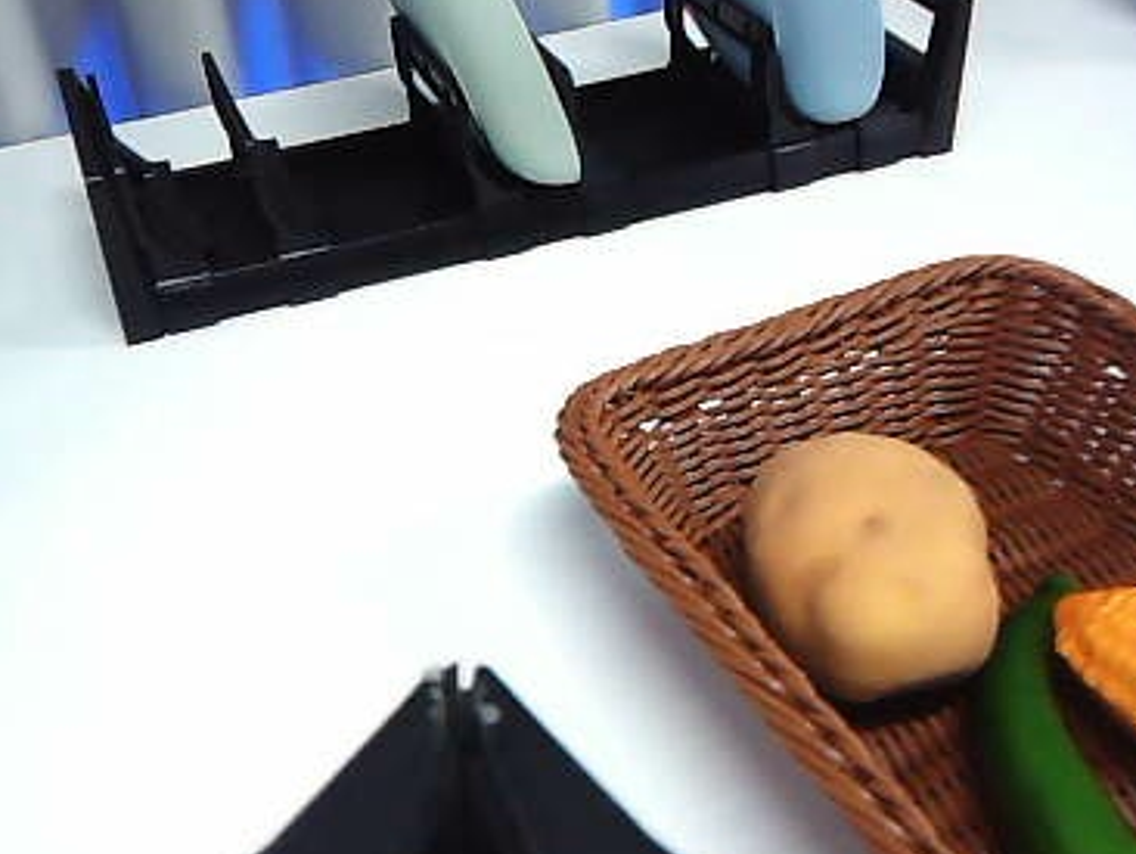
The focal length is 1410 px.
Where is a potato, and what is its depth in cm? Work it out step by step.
Position in the image: (861, 529)
Endpoints: (837, 436), (901, 692)
Apparent size = sqrt((901 - 837)^2 + (692 - 436)^2) = 264 px
Physical size ≈ 7.6 cm
Distance = focal length * physical size / apparent size = 1410 * 7.6 / 264 = 40.6 cm
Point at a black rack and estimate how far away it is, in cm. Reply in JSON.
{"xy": [262, 228], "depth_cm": 64.5}
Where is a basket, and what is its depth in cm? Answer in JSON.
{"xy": [1125, 461], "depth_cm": 45.7}
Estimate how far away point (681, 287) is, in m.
0.618
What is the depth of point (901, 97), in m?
0.694
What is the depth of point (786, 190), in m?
0.679
